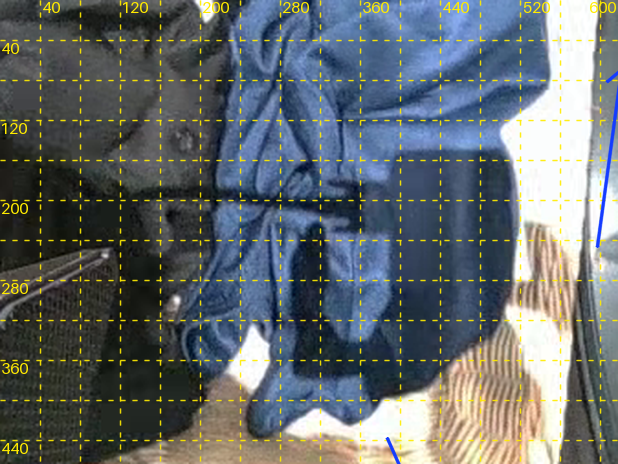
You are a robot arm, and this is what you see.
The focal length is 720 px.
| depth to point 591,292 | 29 centimeters |
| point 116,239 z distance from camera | 30 centimeters |
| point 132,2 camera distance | 28 centimeters |
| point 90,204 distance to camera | 30 centimeters |
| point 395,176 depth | 30 centimeters |
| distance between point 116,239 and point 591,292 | 20 centimeters |
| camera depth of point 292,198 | 31 centimeters |
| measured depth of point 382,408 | 34 centimeters |
